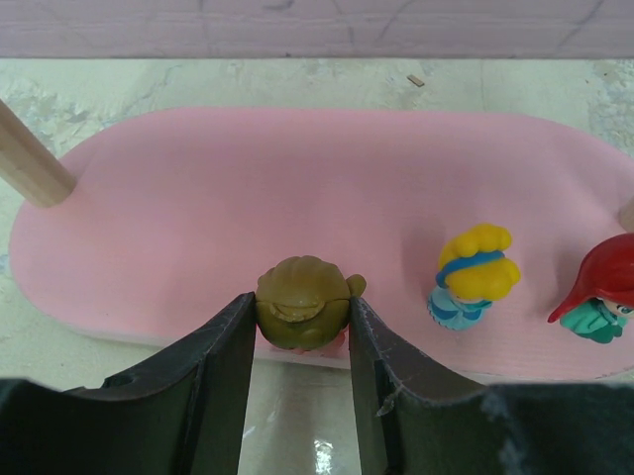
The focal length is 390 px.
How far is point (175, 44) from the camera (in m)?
0.40
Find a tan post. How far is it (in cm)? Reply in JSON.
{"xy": [30, 167], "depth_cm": 22.5}
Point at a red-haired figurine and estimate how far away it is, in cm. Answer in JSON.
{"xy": [597, 307], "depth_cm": 16.5}
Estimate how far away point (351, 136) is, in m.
0.26
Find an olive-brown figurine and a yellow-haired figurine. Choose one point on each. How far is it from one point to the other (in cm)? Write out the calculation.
Olive-brown figurine: at (302, 296), depth ~ 12.7 cm
Yellow-haired figurine: at (476, 276), depth ~ 14.6 cm
Gap across the image ~ 6.5 cm
Depth gap = 14.6 - 12.7 = 1.9 cm
Straight-line distance = sqrt(gap across the image**2 + depth gap**2) = sqrt(6.5**2 + 1.9**2) = 6.8 cm
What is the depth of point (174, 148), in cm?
27.0
